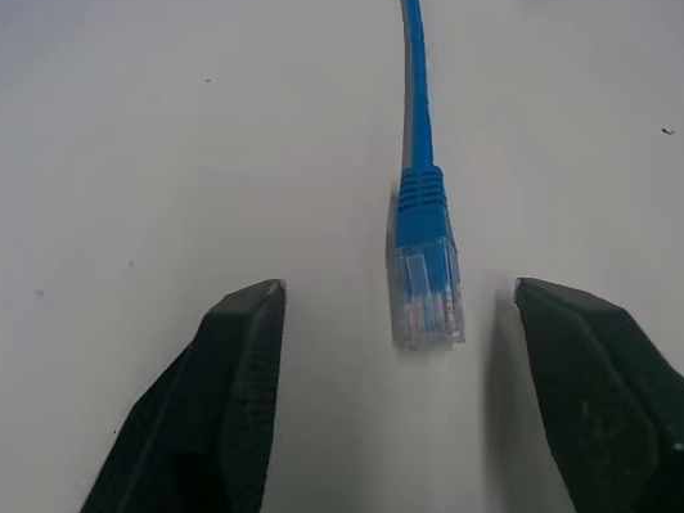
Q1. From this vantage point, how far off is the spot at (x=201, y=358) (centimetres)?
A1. 7 centimetres

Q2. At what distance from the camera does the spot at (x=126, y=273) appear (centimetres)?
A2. 11 centimetres

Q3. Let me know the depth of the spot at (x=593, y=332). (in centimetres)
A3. 7 centimetres

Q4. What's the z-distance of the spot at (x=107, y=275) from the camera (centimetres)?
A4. 11 centimetres

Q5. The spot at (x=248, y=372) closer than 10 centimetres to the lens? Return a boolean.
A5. true

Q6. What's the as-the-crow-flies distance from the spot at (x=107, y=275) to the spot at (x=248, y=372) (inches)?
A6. 2 inches

